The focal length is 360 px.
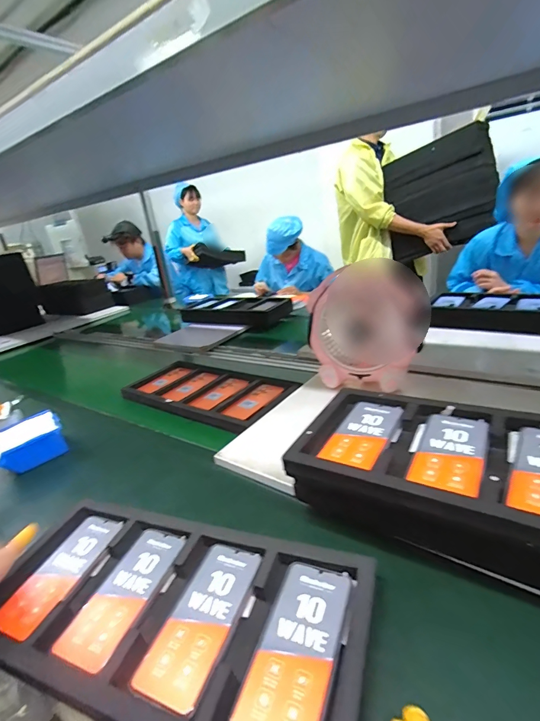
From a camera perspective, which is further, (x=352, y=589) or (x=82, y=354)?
(x=82, y=354)

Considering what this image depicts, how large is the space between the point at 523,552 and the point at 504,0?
140.0 cm

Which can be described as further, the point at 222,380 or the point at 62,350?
the point at 62,350

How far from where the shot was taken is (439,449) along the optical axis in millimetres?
480

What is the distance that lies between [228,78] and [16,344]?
153.7 centimetres

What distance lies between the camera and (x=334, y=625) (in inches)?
14.89

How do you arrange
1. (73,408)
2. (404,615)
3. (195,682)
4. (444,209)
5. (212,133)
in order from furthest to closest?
(444,209), (212,133), (73,408), (404,615), (195,682)

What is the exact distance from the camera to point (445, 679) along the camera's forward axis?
1.120 feet

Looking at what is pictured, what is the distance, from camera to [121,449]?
2.532 ft

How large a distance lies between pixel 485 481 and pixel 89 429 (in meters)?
0.832

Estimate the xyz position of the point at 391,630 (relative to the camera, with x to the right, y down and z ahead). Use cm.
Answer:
(13.1, 29.1, 39.1)

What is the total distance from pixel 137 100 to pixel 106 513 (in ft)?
3.565

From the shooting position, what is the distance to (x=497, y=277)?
1.313 metres

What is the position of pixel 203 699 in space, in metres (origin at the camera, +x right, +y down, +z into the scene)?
(-0.062, 0.316, 0.339)

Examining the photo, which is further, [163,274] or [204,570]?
[163,274]

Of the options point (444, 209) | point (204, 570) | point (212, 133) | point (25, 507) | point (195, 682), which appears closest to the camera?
point (195, 682)

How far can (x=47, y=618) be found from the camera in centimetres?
43.5

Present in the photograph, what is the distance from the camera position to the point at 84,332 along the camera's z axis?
6.079 feet

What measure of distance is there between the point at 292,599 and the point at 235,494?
239 mm

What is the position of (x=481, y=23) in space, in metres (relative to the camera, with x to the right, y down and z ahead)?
(0.612, -0.975, 1.050)

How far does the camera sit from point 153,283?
2493mm

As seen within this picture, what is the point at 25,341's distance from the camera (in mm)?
1842

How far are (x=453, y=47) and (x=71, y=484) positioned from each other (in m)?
1.581
